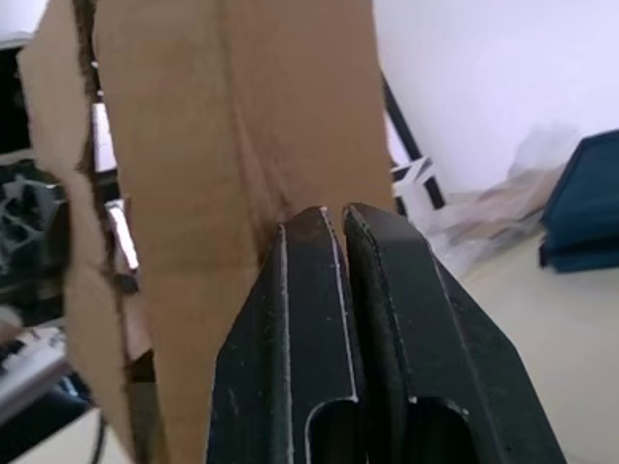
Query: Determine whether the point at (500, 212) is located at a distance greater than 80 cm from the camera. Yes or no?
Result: no
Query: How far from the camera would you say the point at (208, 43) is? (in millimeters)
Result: 91 mm
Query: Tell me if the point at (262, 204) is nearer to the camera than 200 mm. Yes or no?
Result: yes
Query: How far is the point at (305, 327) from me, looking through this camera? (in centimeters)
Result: 6.6 cm
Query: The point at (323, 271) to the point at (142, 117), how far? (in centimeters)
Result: 4.6 cm
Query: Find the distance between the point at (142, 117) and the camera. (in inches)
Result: 4.0 in
